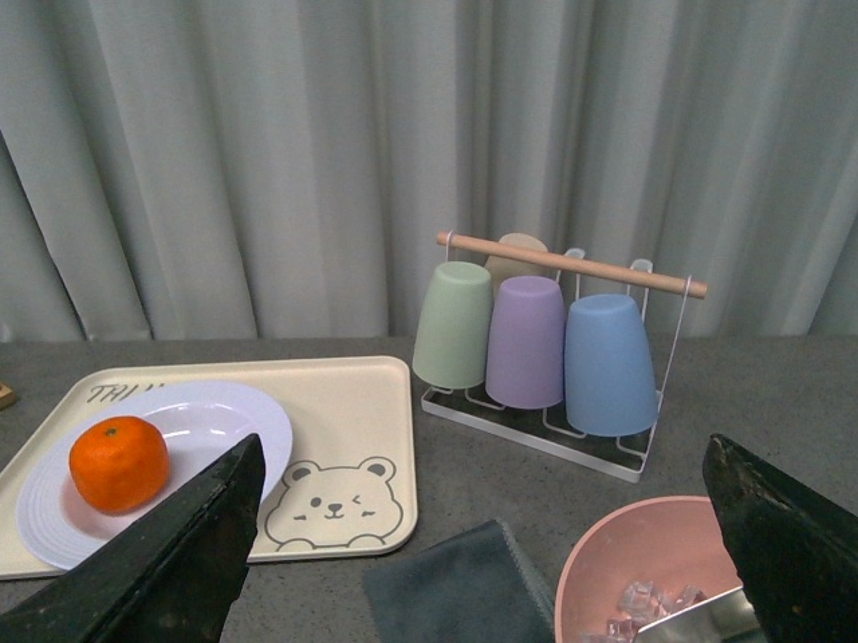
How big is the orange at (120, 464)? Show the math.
Actual span ≈ 8.0 cm
Edges: (99, 422), (141, 505)
Apparent span = √((141 − 99)² + (505 − 422)²) = 93 px
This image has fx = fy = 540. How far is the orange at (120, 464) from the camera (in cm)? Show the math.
Distance from the camera = focal length × actual span ÷ apparent span = 540 × 8.0 ÷ 93 = 46.5 cm
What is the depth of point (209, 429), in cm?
55.3
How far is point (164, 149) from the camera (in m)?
0.57
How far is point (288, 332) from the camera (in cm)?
72.3
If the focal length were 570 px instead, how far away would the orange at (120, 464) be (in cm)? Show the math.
Distance from the camera = focal length × actual span ÷ apparent span = 570 × 8.0 ÷ 93 = 49.0 cm
